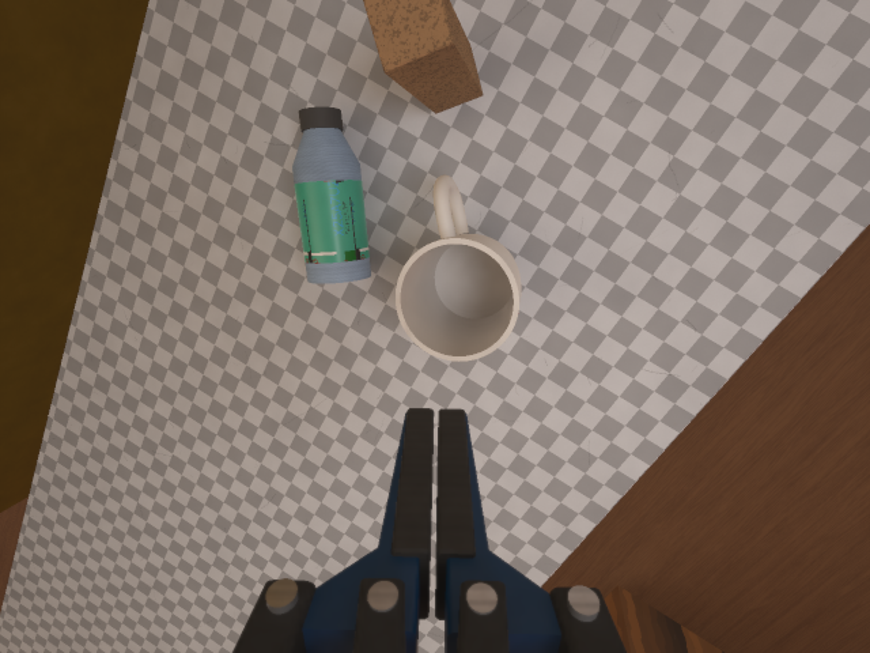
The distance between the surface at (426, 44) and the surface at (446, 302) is 18.5 centimetres.
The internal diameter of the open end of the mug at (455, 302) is 7.0 centimetres.
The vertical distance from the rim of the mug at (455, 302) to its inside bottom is 7.9 centimetres.
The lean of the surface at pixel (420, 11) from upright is 90 deg.
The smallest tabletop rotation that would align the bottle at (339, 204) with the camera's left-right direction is 86 deg.
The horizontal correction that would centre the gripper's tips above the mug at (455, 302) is 2.5 centimetres.
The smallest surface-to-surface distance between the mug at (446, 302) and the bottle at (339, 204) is 4.3 centimetres.
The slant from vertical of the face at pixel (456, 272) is 90 deg.
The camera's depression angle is 70 deg.
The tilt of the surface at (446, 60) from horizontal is 90 deg.
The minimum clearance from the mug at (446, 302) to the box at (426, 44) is 4.7 centimetres.
